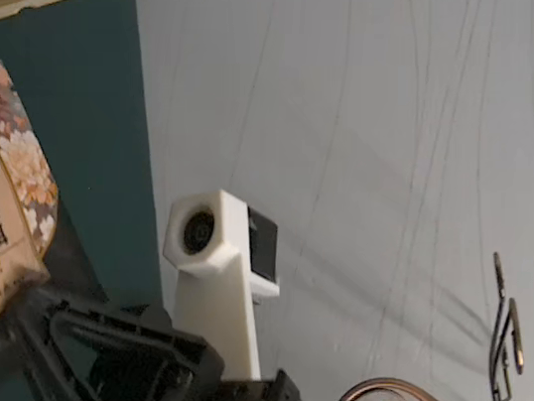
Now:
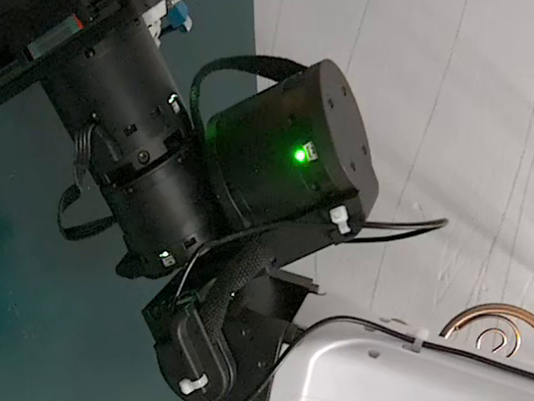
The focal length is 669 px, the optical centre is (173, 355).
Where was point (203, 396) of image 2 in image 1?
moved
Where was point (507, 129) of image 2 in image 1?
[388, 207]
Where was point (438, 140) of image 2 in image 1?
[326, 218]
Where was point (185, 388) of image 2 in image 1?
moved
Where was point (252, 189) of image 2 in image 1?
moved
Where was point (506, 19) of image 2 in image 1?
[380, 106]
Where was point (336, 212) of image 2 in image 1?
moved
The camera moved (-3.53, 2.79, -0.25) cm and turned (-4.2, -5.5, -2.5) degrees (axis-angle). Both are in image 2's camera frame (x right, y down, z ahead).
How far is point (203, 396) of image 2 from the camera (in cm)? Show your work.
Match in image 1: it moved, so can't triangulate
Estimated depth ≈ 32.3 cm
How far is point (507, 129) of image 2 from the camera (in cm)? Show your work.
Match in image 1: (388, 207)
Lens distortion: small, but non-square pixels can throw off triangulation
Estimated depth ≈ 66.4 cm
